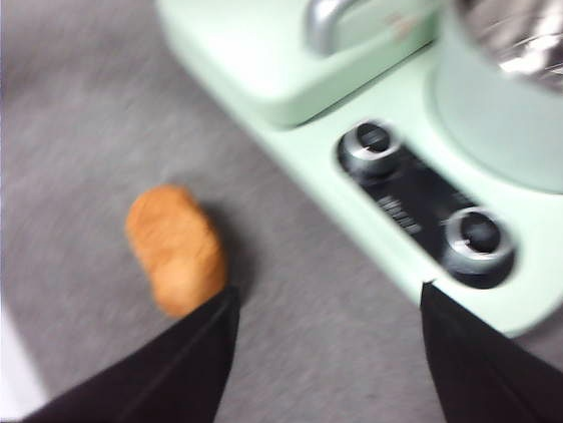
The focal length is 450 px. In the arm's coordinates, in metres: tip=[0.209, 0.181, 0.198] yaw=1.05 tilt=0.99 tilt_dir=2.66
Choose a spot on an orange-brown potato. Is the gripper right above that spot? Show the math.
Orange-brown potato: pixel (176, 247)
Spot straight below the gripper: (344, 414)
Error right in the image ~ -0.101 m
Error up in the image ~ 0.086 m
Image right, in the arm's axes = (cos(yaw), sin(yaw)) = (cos(1.05), sin(1.05)) = (0.498, 0.867)
Image up, in the arm's axes = (-sin(yaw), cos(yaw)) = (-0.867, 0.498)
Move = error right * image right + error up * image up = -0.101 * (0.498, 0.867) + 0.086 * (-0.867, 0.498) = (-0.125, -0.045) m
Goal = tip + move = (0.209, 0.181) + (-0.125, -0.045) = (0.084, 0.136) m
Distance to move = sqrt((-0.125)**2 + (-0.045)**2) = 0.133 m
Lined up (within 0.02 m)? 0.133 >= 0.02, so no
